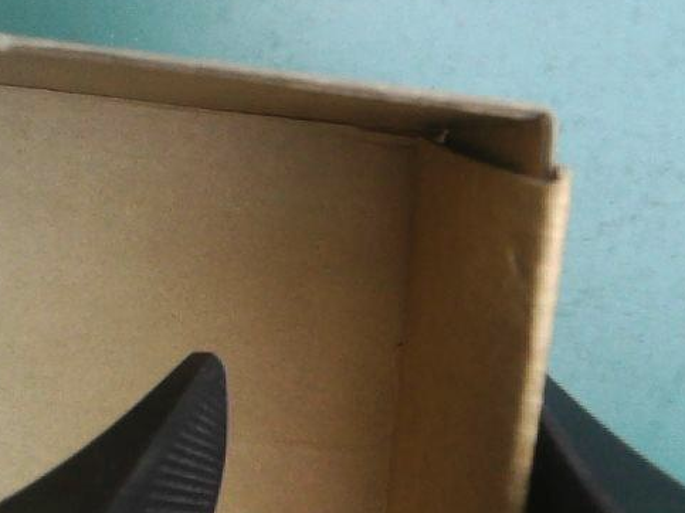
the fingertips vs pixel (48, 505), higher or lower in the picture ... Higher
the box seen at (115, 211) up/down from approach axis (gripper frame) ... Up 12 millimetres
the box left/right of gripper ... Left
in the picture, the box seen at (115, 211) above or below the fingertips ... Above
